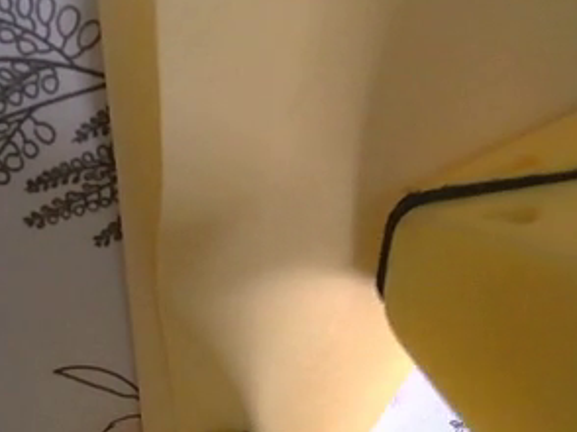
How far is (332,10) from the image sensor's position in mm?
79

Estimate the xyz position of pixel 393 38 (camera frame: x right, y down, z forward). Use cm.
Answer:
(1.1, -2.0, 8.5)

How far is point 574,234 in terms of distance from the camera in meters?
0.070

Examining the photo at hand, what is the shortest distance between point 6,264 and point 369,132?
0.137 feet

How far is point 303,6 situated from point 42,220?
0.110ft

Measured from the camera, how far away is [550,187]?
0.080 meters

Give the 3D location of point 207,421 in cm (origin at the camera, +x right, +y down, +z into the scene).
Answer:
(-1.0, 2.4, 8.8)

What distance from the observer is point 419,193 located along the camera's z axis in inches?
3.46

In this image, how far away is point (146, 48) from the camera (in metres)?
0.070

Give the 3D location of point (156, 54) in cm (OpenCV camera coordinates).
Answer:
(-1.3, -1.5, 7.1)

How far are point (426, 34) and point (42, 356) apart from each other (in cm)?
5.4

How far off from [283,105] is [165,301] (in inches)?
0.95

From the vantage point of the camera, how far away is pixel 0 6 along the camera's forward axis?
6.2 centimetres

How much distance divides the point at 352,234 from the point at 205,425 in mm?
28

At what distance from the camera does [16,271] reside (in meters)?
0.071

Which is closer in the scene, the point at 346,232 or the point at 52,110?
the point at 52,110

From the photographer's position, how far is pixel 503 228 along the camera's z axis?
0.245 feet

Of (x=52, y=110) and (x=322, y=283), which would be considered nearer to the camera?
(x=52, y=110)

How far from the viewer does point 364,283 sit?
0.308ft
